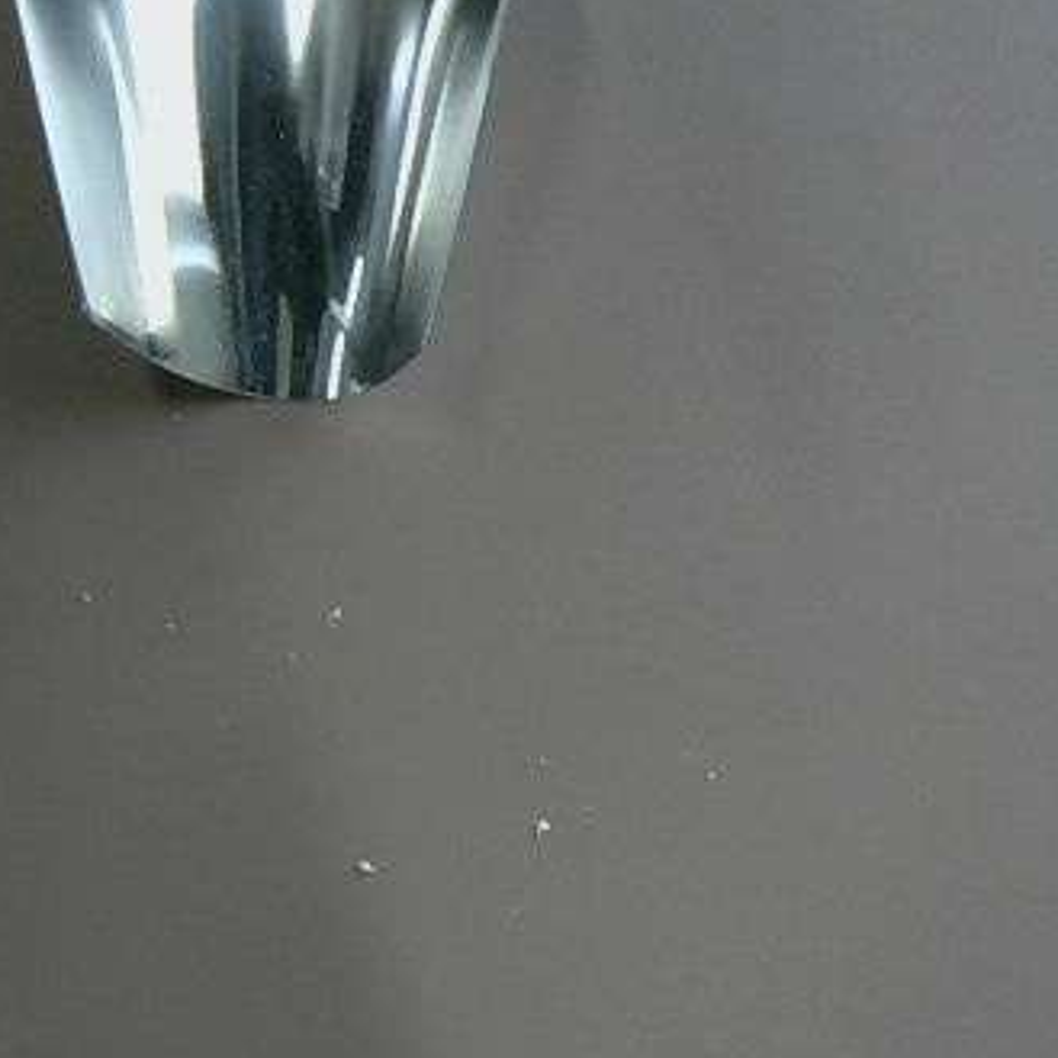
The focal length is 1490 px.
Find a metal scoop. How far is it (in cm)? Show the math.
Pixel: (258, 8)
Edge pixels: (43, 114), (480, 114)
Size in the image = 480 - 43 = 437 px
Actual size ~ 8.4 cm
Depth = focal length * actual size / size in the image = 1490 * 8.4 / 437 = 28.6 cm
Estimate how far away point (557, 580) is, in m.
0.32
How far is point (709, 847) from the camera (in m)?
0.33
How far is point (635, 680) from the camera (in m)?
0.33
